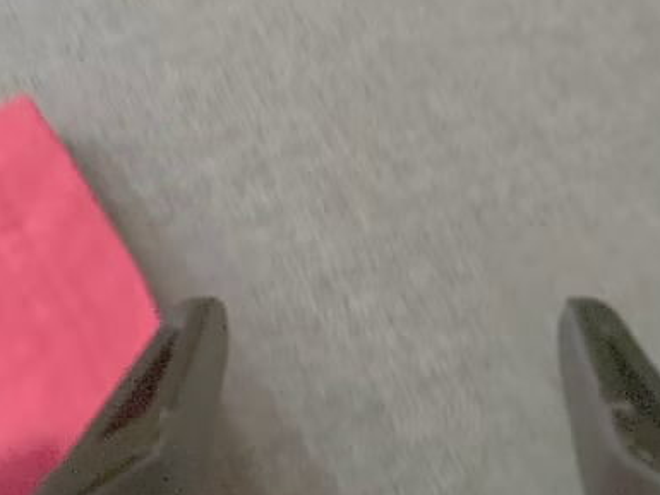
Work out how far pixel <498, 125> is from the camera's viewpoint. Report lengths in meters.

~0.162 meters

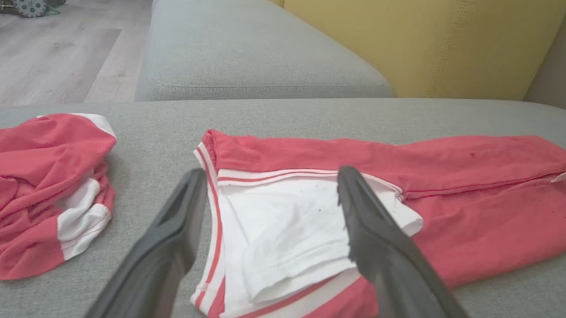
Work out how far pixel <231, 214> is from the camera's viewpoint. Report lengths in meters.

~0.259 meters

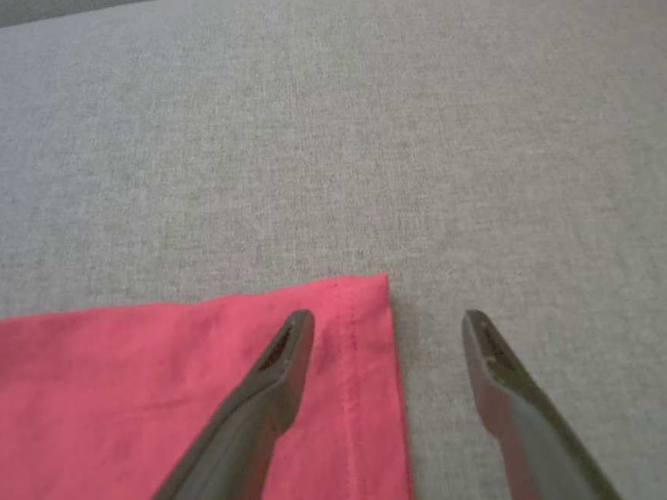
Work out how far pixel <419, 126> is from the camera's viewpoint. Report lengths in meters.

~0.161 meters

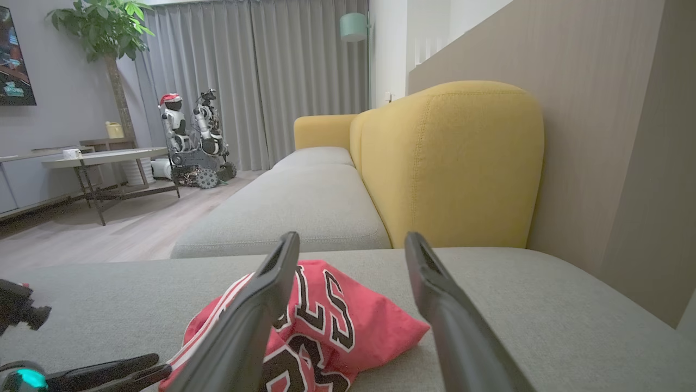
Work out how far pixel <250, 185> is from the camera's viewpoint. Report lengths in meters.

~1.164 meters

